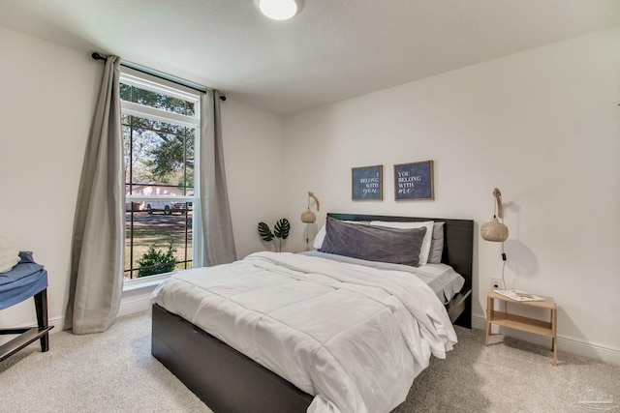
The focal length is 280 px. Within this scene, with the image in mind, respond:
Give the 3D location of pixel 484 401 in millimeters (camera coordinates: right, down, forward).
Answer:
(1012, 1133, 1642)

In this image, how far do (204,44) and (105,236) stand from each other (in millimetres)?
1910

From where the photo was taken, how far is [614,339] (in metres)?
2.06

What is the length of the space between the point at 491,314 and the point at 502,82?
1.99 metres

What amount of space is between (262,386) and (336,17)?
7.53ft

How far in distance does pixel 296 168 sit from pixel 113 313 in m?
2.70

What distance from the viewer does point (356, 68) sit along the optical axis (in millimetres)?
2725

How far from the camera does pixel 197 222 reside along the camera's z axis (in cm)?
343

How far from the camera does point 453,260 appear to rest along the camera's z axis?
2680 millimetres

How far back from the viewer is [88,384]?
1.78 m

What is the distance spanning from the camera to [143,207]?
306cm

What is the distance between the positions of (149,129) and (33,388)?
237 centimetres

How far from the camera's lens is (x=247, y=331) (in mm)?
1394

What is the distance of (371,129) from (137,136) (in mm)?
2579

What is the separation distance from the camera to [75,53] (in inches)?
99.0

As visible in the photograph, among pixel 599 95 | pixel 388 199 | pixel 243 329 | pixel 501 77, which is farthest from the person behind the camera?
pixel 388 199

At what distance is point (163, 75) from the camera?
9.78 feet

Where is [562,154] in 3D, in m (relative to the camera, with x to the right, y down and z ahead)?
(1.99, -0.41, 2.24)

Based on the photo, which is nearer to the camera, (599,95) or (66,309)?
(599,95)

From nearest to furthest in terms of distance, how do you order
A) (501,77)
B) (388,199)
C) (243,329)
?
(243,329) → (501,77) → (388,199)

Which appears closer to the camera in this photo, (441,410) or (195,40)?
(441,410)

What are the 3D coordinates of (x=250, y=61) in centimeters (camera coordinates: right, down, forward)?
(-55, -135, 263)
